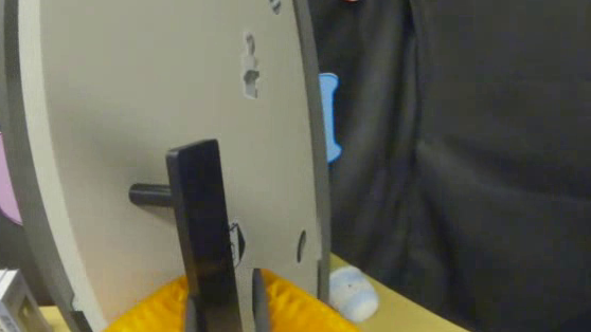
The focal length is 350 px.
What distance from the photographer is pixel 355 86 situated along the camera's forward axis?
1009 millimetres

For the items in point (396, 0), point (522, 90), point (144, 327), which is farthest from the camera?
point (396, 0)

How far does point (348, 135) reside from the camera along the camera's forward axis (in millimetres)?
1039

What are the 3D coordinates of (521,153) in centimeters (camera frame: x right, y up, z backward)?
(66.5, 2.2, -85.5)

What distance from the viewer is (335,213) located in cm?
107.5

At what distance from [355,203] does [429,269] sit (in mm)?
466

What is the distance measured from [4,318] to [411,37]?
1402 mm

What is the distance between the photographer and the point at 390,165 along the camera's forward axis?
3.715ft

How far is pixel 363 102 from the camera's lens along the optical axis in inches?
40.51

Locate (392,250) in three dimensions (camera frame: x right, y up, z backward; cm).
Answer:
(37.8, -36.7, -125.9)

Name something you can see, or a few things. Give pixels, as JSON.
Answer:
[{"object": "door handle", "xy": [208, 253]}]

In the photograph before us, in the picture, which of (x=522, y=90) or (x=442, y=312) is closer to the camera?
(x=522, y=90)

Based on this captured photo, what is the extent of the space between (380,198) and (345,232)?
0.175 meters

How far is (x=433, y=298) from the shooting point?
1199mm

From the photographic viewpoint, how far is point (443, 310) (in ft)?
3.824

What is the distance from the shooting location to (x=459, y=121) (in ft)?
3.311

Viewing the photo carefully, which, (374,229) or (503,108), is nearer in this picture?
(503,108)

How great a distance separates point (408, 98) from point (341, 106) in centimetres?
26.0
